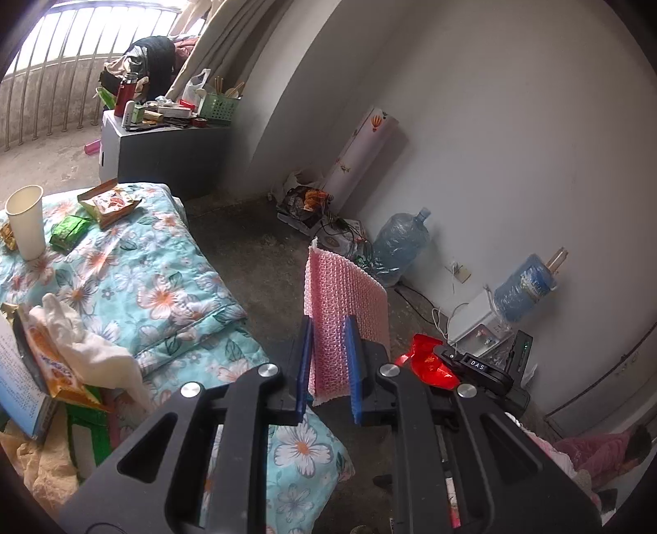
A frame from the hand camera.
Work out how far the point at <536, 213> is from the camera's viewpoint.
The distance between the lens and the point at <536, 213> is 111.1 centimeters.
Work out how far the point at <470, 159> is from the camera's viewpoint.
The distance between the lens and the point at <470, 159> is 121.7 centimeters.
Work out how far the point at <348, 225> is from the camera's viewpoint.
The distance between the lens and the point at <348, 225> is 152.3 centimeters.
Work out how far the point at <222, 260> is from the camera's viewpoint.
The distance between the lens and the point at <222, 260> is 101.1 centimeters.
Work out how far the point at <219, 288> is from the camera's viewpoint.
The distance between the lens and the point at <219, 288> is 33.6 centimeters.
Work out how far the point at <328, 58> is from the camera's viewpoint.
The distance between the lens and the point at <328, 58> is 96.8 centimeters.
